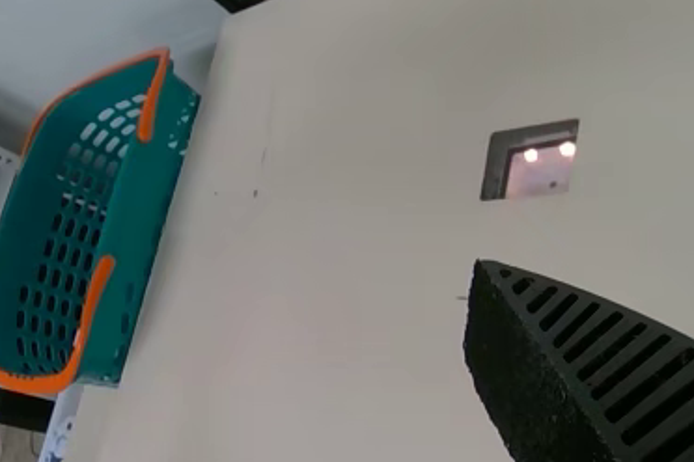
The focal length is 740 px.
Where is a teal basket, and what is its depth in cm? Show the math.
Pixel: (73, 250)
Opposite edges: (32, 393), (127, 62)
Apparent size = √((127 − 32)² + (393 − 62)²) = 344 px
Real size ≈ 39.5 cm
Depth = focal length × real size ÷ apparent size = 740 × 39.5 ÷ 344 = 85.0 cm
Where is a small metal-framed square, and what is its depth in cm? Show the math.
Pixel: (528, 161)
Opposite edges: (486, 165), (575, 155)
Apparent size = √((575 − 486)² + (165 − 155)²) = 90 px
Real size ≈ 5.9 cm
Depth = focal length × real size ÷ apparent size = 740 × 5.9 ÷ 90 = 48.5 cm
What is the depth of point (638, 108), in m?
0.432
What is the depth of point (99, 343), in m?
0.719
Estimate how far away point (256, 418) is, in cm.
57.8
